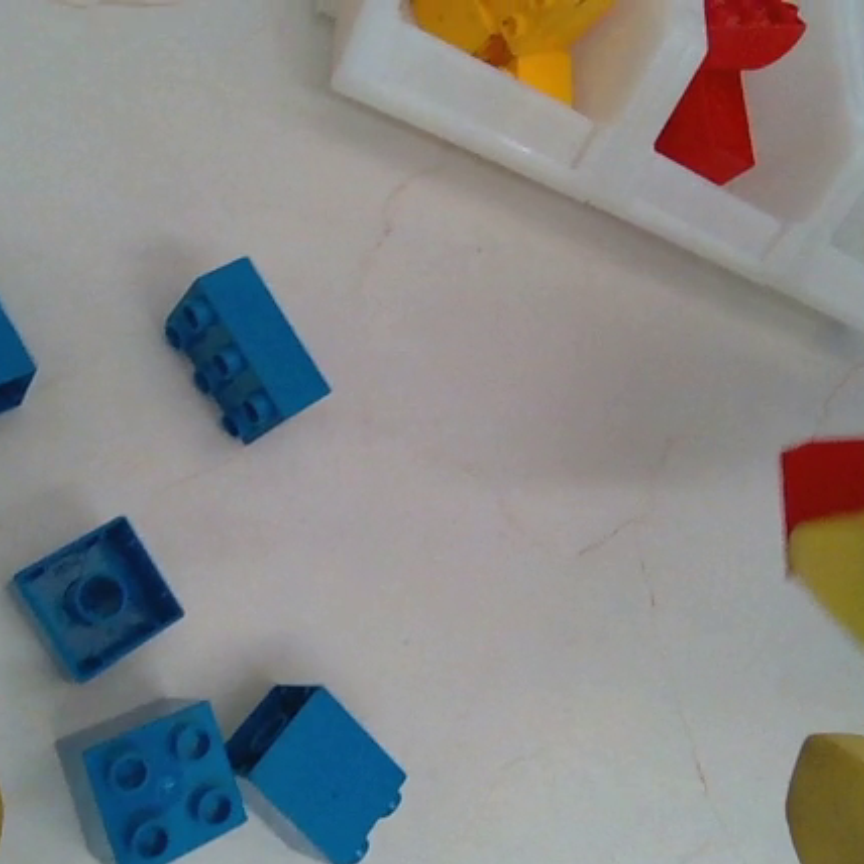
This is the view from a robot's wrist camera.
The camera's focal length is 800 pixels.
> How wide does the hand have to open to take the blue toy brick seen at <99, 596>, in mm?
32 mm
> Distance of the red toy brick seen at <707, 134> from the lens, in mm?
350 mm
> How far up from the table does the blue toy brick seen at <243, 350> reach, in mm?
31 mm
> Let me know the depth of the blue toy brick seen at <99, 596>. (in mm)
205 mm
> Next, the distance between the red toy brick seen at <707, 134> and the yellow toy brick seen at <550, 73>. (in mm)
83 mm
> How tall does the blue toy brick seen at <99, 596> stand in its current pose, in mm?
22 mm
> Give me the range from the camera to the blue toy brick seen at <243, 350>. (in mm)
227 mm
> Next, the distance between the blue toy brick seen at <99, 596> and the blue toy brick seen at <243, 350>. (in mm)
78 mm
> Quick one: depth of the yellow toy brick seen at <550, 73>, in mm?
321 mm
